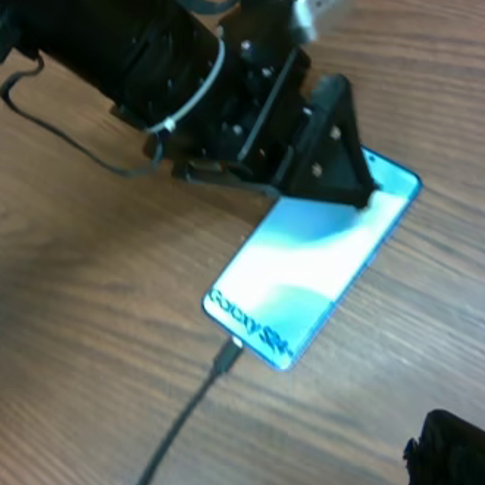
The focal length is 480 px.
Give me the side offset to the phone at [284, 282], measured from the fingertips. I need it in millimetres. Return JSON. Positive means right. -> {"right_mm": 61}
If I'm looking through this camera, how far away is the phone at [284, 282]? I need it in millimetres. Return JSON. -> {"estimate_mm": 318}
